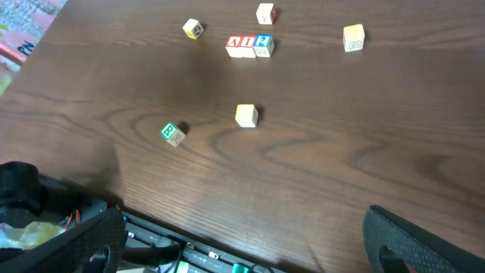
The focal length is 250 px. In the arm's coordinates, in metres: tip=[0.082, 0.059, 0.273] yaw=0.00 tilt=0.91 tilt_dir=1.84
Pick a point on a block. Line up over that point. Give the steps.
Block: at (354, 36)
Spot straight below the gripper: (308, 243)
Error right in the picture ≈ 0.114 m
Error up in the picture ≈ 0.319 m
Picture right, in the arm's axes = (cos(yaw), sin(yaw)) = (cos(0.00), sin(0.00)) = (1.000, 0.000)
Picture up, in the arm's axes = (-sin(yaw), cos(yaw)) = (0.000, 1.000)
Move = error right × picture right + error up × picture up = 0.114 × (1.000, 0.000) + 0.319 × (0.000, 1.000) = (0.114, 0.319) m
Goal = tip + move = (0.082, 0.059) + (0.114, 0.319) = (0.196, 0.378) m
Distance to move = √(0.114² + 0.319²) = 0.339 m
Lined up to begin with (within 0.02 m)? 0.339 ≥ 0.02, so no
